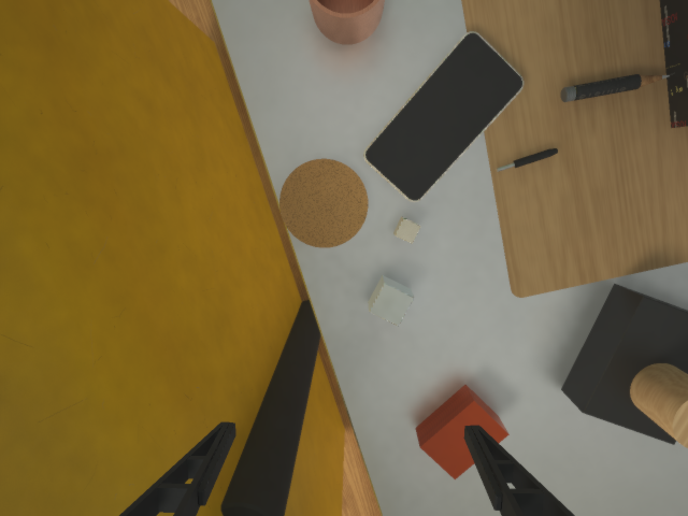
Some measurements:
Q: Can you tell how far the coaster at pixel column 324, row 203 is from the camera in mm? Number only.
A: 446
Q: Can you tell how far the phone at pixel column 444, row 117 is from the camera in mm? Number only.
A: 423
Q: Can you tell how far the cylinder at pixel column 663, row 398 is from the camera in mm? Number only.
A: 387
Q: Can you tell how far the marker at pixel column 607, row 86 is from the camera in mm? Number only.
A: 409
Q: Can you tell how far the block at pixel column 406, row 230 is from the camera in mm? Number only.
A: 434
Q: Can you tell how far pixel column 124, row 415 is from the camera in mm? Number only.
A: 387
Q: Guess how far the box at pixel column 624, row 354 is from the lens. Report lengths in mm. Number only.
A: 423
